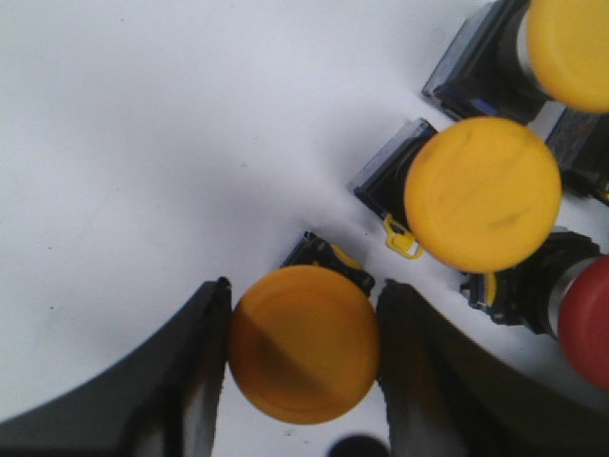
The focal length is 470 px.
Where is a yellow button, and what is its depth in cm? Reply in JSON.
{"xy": [482, 190], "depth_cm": 11.4}
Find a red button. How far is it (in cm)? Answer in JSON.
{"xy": [584, 309], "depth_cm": 11.8}
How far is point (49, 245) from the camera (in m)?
0.181
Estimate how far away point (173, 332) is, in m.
0.093
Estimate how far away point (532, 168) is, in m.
0.114
